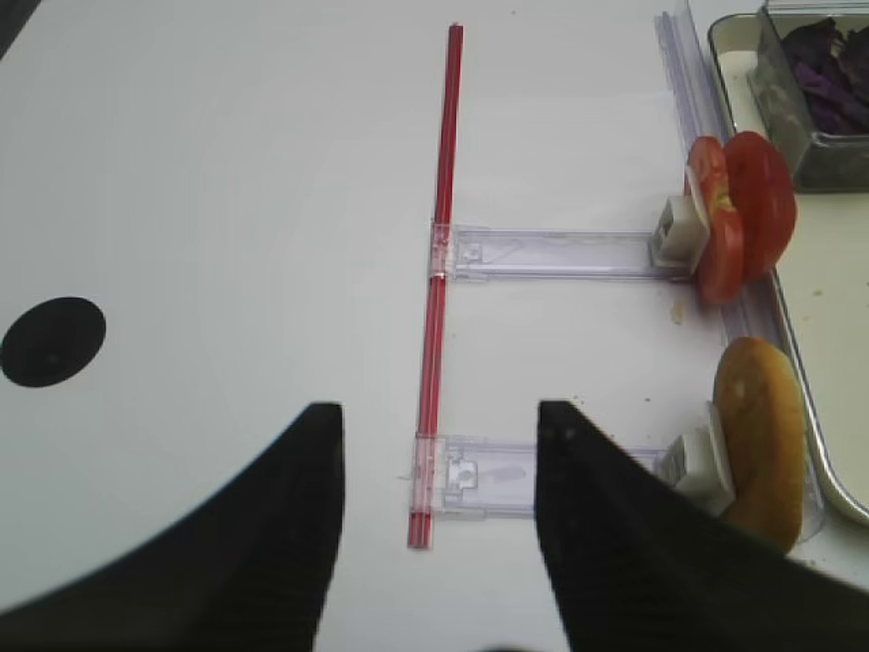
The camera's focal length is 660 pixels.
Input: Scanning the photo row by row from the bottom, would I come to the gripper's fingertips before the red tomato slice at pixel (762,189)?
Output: yes
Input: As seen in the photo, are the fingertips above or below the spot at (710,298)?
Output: below
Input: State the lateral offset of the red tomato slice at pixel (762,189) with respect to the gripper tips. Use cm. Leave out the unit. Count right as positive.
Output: +16.4
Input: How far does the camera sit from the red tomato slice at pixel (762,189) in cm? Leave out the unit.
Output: 33.4
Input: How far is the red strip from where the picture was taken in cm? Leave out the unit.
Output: 35.8
